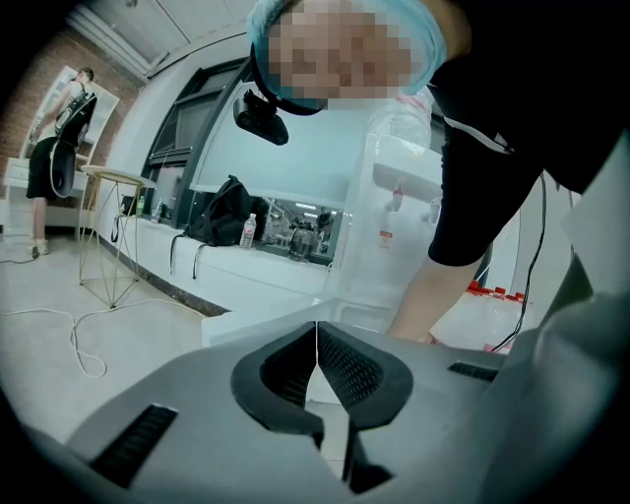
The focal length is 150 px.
(1) How far is pixel x=224, y=123 from where the picture was taken, in centimetres? Return JSON.
Solution: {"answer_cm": 104.1}
(2) Which is farther away in this picture, pixel x=278, y=236 or pixel x=348, y=238? Return JSON.
Solution: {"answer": "pixel x=278, y=236"}
(3) Pixel x=258, y=216 closer than pixel x=249, y=213? Return JSON.
Solution: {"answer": false}
